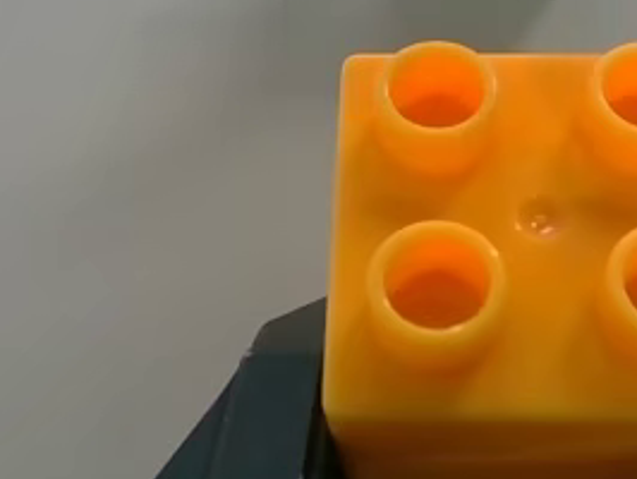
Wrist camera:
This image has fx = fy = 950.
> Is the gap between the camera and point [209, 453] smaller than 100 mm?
Yes.
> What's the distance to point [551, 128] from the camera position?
78 mm.
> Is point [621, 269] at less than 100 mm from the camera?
Yes.
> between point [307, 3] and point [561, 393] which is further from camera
Point [307, 3].
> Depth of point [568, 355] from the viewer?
67 mm.
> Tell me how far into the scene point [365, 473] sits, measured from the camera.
77 mm.
